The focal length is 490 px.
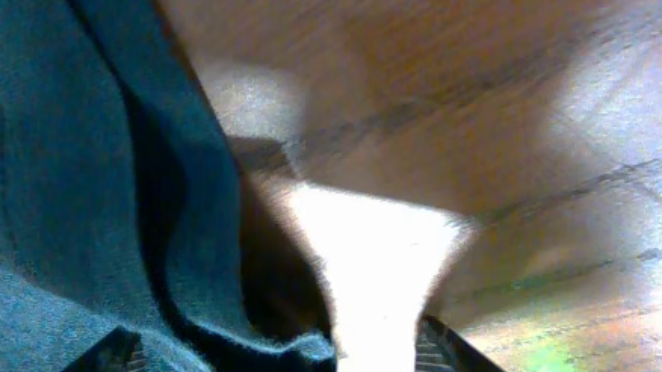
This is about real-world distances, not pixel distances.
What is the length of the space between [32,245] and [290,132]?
4.9 cm

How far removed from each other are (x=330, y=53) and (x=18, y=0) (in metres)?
0.041

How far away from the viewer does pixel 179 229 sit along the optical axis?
0.259 ft

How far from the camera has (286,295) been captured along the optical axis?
9.6 centimetres

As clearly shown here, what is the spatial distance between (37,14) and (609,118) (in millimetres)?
75

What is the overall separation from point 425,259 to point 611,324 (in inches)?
1.37

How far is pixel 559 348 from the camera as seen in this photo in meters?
0.096

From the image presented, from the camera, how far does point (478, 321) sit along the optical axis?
94 mm

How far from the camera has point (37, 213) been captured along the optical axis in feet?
0.251

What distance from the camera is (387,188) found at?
0.076m

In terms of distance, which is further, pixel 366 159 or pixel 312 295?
pixel 312 295

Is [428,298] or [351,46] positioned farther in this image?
[428,298]

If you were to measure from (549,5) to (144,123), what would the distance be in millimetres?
55

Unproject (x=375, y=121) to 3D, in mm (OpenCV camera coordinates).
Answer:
(6, -9, 69)

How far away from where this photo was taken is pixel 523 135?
0.068m

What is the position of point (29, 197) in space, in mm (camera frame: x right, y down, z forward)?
(-50, 2, 76)

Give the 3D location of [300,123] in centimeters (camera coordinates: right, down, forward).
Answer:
(-0.5, -0.9, 7.0)

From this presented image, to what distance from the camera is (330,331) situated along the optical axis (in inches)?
4.02

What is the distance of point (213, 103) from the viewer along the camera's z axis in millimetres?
69

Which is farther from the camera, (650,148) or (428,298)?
(428,298)
